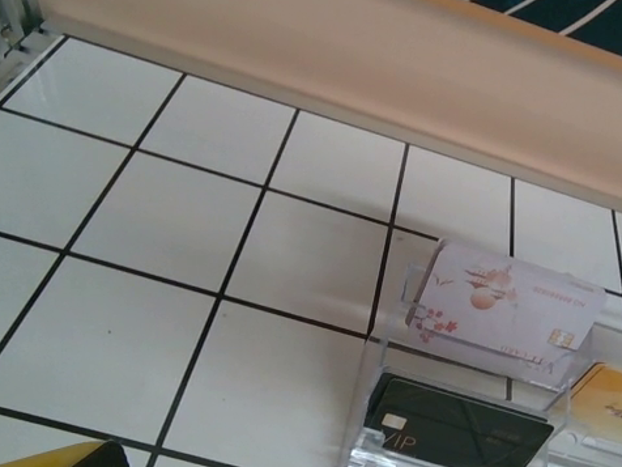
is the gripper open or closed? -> can't tell, since only a bit of yellow and black that may be part of it shows at the bottom left edge.
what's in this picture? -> a clear plastic holder with stacks of pale, dark and yellow-orange cards sits on a white tiled surface with dark grid lines, next to a peach-coloured edge.
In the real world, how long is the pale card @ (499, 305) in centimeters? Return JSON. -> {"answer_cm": 9}
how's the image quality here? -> it's a bit soft and grainy with fairly dim light, but the main things are still easy to make out.
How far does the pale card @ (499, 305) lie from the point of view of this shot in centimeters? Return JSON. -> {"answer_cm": 25}
